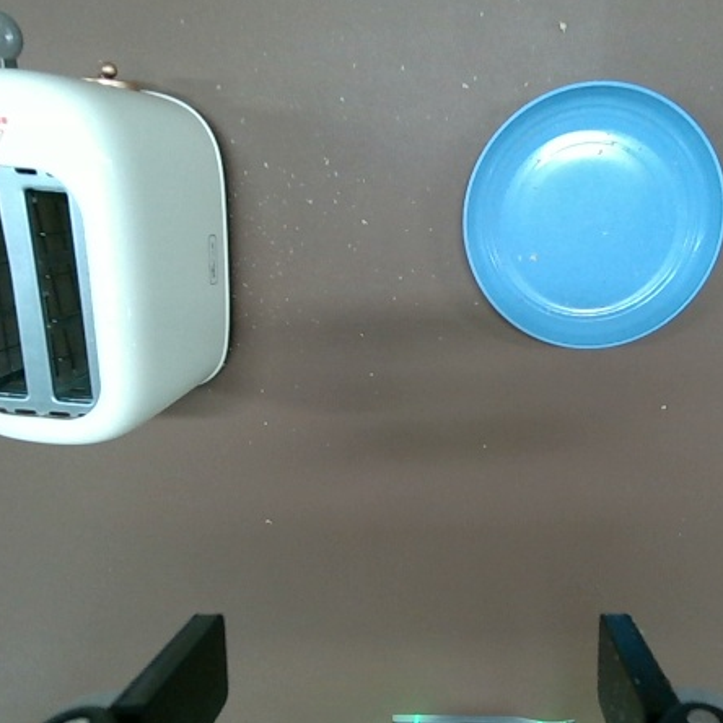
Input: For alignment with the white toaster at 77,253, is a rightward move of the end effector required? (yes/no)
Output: No.
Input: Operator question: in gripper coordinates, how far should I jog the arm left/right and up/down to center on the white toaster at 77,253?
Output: Left: 20.8 centimeters, up: 12.2 centimeters.
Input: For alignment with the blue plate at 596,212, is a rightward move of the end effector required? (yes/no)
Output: Yes.
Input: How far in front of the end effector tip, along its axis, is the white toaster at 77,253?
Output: 20.9 centimeters.
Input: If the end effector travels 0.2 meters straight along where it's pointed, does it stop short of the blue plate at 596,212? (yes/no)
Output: Yes.
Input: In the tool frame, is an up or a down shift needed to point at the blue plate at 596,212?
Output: Up.
